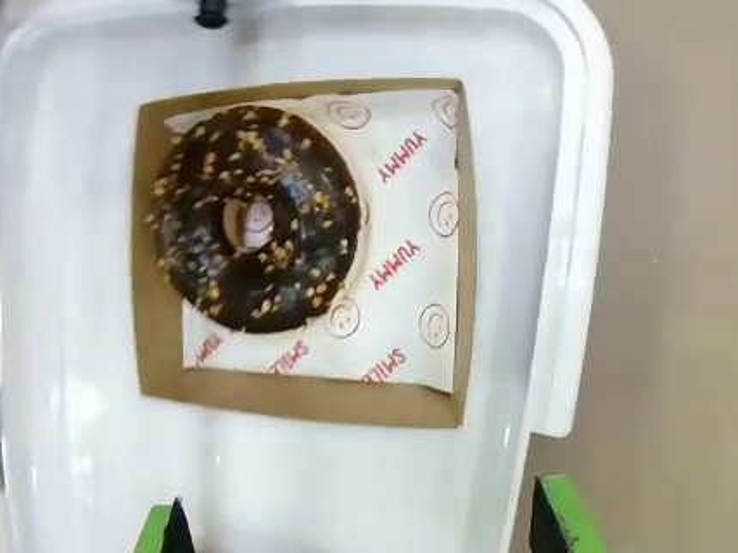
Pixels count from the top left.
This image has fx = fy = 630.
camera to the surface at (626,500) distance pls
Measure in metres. Roughly 0.249 m
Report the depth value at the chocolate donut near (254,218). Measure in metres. Roughly 0.259 m
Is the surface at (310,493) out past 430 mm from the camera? No
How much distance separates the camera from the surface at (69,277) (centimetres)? Roughly 30.8 cm
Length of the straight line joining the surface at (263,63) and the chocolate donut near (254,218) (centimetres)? Roughly 7.4 cm
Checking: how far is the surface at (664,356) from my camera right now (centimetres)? Roughly 24.1 cm
